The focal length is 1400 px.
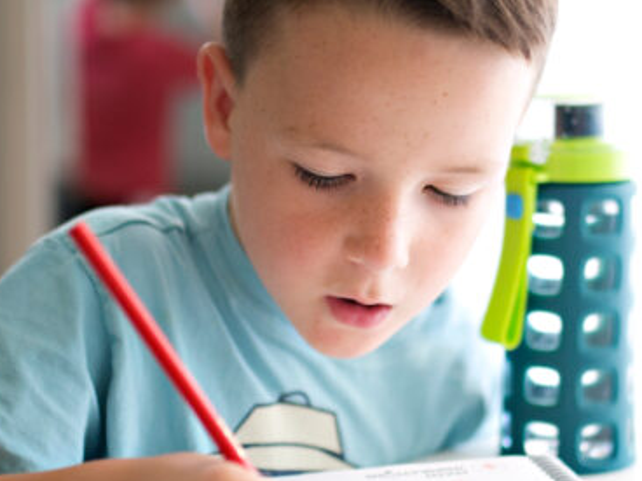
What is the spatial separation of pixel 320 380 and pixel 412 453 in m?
0.10

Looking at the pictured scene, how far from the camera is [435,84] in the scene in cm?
78

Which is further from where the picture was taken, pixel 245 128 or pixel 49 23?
pixel 49 23

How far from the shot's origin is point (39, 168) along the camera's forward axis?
2.47 m

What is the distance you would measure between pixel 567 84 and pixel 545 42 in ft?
2.88

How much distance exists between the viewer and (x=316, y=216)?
2.69ft

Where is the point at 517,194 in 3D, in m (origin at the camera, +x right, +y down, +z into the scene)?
(0.12, -0.03, 0.87)

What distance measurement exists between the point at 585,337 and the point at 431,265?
110 millimetres

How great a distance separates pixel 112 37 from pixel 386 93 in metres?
1.60

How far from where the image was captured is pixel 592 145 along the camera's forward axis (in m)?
0.86

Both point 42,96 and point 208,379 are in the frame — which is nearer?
point 208,379

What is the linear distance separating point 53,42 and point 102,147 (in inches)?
8.7

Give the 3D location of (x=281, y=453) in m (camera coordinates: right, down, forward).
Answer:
(-0.03, 0.14, 0.94)

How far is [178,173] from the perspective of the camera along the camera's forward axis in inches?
85.7

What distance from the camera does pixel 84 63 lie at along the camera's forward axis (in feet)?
7.79

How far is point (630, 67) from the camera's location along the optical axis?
1656mm

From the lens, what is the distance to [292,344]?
96 centimetres

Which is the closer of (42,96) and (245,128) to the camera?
(245,128)

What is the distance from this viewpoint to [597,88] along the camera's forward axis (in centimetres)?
170

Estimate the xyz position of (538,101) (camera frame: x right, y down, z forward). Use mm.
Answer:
(148, -94, 951)

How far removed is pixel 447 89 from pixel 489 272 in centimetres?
103
